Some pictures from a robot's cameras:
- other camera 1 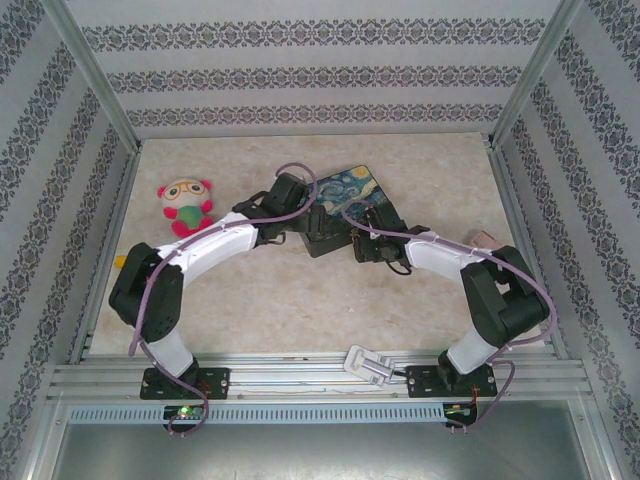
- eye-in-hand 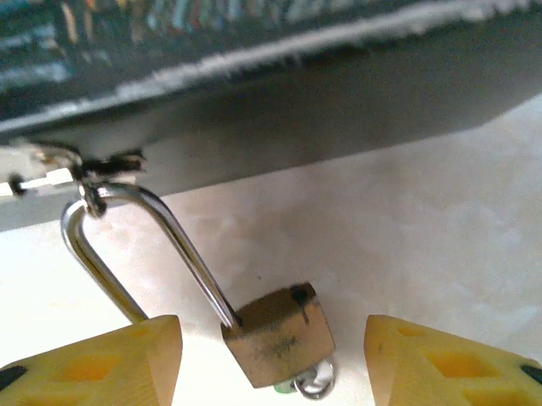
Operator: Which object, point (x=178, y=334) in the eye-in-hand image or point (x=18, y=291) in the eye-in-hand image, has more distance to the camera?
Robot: point (x=18, y=291) in the eye-in-hand image
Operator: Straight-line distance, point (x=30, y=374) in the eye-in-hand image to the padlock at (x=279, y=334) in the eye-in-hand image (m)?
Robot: roughly 0.061 meters
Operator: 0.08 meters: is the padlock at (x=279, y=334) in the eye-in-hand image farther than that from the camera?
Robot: yes
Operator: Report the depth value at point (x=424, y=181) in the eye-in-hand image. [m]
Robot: roughly 0.119 meters
